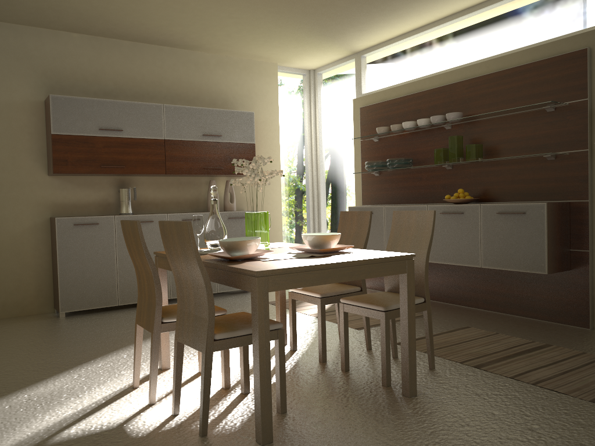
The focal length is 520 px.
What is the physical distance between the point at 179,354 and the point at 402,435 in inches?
46.5

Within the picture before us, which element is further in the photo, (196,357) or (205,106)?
(205,106)

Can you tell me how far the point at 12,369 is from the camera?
355 cm

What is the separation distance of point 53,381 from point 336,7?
160 inches

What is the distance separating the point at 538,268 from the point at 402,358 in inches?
75.1

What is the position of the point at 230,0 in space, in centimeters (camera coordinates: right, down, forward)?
(-62, -207, 479)

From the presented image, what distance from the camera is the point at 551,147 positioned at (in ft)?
14.3

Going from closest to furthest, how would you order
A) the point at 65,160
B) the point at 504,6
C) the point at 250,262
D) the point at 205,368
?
the point at 205,368 < the point at 250,262 < the point at 504,6 < the point at 65,160

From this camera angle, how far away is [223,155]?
20.3ft

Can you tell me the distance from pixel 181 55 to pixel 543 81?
4030 mm

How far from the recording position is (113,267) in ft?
18.0

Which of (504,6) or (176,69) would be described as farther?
(176,69)

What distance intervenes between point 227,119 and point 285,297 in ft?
9.79

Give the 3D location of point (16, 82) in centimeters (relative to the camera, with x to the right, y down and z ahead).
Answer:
(-287, -143, 526)

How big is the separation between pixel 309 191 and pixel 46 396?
4930 mm

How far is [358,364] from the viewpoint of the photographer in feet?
11.3

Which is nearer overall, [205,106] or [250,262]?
[250,262]

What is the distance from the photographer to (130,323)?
4858mm

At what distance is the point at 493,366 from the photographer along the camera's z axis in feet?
10.8

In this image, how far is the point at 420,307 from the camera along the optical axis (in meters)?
3.21

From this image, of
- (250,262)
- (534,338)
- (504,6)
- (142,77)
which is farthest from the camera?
(142,77)

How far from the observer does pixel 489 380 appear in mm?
3072

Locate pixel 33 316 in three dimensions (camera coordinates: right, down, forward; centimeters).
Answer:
(-272, 97, 531)
